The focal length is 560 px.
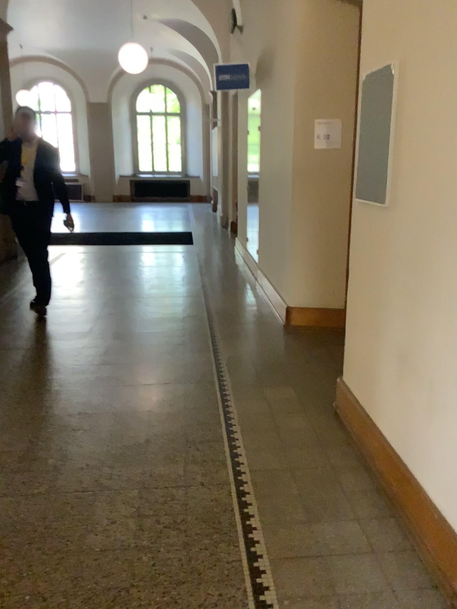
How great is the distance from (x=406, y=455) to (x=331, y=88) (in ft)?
10.0

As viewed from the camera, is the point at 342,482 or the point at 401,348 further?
the point at 342,482

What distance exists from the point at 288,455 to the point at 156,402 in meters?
0.97

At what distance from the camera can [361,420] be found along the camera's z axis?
282 centimetres

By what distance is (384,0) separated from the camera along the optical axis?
7.96 feet

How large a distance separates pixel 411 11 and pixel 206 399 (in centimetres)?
232

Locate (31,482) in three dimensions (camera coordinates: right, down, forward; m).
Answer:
(-0.90, 0.81, 2.59)

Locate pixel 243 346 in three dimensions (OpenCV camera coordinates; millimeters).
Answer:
(121, 327, 4410)

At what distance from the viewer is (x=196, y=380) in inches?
148

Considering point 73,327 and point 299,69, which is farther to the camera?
point 73,327

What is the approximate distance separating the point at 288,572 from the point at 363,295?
1.40 metres

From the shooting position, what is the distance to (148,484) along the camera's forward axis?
8.42ft

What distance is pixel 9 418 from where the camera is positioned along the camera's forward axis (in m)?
3.21

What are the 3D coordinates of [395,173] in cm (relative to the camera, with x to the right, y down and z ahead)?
(71, -55, 235)

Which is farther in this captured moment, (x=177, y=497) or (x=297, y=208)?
(x=297, y=208)

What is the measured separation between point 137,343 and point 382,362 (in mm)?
2382

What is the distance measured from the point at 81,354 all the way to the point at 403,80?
9.78 feet

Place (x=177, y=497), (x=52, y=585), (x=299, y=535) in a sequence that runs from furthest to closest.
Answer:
(x=177, y=497), (x=299, y=535), (x=52, y=585)

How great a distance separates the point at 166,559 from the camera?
2093mm

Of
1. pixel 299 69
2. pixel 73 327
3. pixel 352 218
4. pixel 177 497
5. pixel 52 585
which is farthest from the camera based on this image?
pixel 73 327

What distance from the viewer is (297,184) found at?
4.54 meters

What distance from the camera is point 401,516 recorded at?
89.8 inches

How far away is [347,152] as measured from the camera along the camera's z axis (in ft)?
14.7
